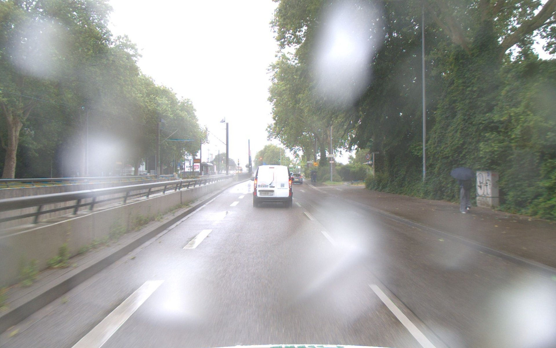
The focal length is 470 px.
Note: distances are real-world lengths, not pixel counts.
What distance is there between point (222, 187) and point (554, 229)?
27470 millimetres

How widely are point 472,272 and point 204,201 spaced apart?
16582 mm

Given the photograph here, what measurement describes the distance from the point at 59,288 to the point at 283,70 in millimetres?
36720

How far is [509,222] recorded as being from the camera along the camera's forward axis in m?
13.4

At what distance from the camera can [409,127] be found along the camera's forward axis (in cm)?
2858

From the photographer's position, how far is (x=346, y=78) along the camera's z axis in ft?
92.4

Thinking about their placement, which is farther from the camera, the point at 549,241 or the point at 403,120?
the point at 403,120

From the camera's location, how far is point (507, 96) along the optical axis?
55.3ft

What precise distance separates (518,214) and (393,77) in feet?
48.1

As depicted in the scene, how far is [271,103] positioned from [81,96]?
24383mm

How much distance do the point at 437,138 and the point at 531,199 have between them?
7.06 metres

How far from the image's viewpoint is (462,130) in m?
20.9

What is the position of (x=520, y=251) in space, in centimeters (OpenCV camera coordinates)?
(463, 141, 892)

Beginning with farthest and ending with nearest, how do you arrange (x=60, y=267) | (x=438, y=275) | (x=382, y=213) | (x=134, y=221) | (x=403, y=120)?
(x=403, y=120) > (x=382, y=213) > (x=134, y=221) > (x=438, y=275) > (x=60, y=267)

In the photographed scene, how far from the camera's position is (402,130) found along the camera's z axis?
95.1 feet

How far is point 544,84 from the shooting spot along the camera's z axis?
15751 millimetres

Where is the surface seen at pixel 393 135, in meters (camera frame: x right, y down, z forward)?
(7.23, -2.29, 29.22)

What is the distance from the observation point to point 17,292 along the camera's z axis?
5.46 meters

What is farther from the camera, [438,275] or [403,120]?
[403,120]

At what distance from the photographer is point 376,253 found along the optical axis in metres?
9.06

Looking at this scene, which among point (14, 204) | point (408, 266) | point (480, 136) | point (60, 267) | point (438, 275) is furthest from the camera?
point (480, 136)

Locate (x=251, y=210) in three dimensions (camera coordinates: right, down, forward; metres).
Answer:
(-1.07, 1.38, 18.84)
